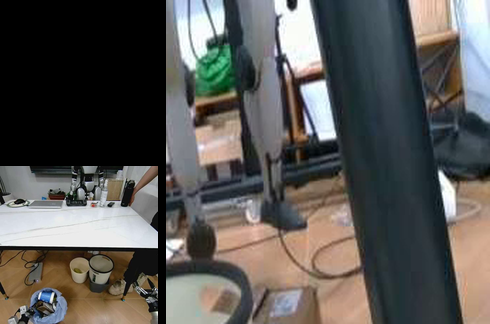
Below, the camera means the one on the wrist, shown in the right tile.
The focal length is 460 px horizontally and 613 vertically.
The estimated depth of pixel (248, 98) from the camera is 1.25 m.
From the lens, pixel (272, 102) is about 1.25 m away.
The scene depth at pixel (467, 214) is 1.67 m.
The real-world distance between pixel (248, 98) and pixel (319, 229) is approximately 0.66 m.
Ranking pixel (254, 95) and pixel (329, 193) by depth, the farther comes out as pixel (329, 193).
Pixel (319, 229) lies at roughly 1.79 m from the camera.
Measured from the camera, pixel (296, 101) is 2.32 m away.
